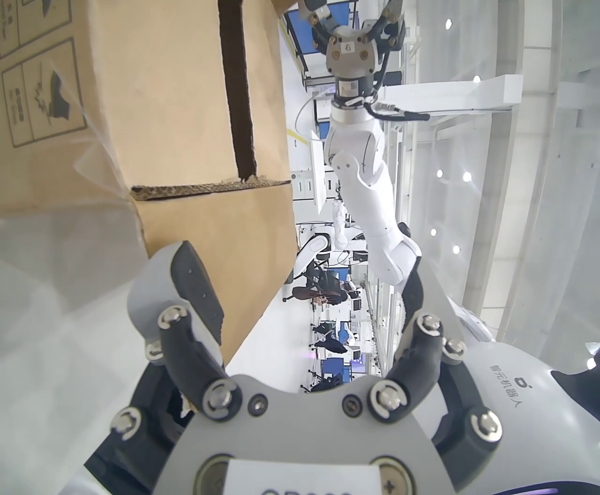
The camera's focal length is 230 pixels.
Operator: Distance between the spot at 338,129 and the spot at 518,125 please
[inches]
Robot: 220.9 inches
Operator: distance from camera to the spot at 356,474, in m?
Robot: 0.043 metres
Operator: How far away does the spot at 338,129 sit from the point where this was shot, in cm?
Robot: 35.8 centimetres
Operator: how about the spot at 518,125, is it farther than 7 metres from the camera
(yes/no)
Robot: no
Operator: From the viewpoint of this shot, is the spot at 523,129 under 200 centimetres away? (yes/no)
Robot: no
